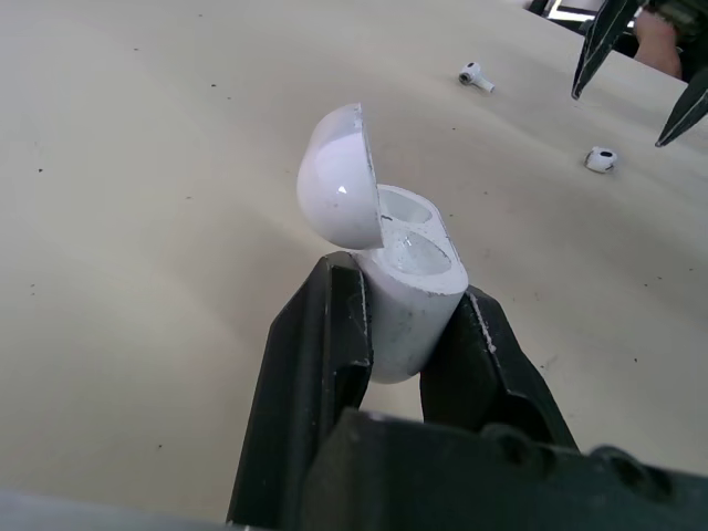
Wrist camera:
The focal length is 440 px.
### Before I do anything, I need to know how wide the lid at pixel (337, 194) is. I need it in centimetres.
1.2 cm

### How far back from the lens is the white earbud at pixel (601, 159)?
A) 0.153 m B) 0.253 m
B)

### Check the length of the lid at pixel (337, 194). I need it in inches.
0.9 in

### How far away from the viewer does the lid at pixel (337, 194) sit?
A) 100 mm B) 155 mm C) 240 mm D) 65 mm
D)

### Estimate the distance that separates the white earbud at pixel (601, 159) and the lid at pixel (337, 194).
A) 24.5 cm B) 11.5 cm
A)

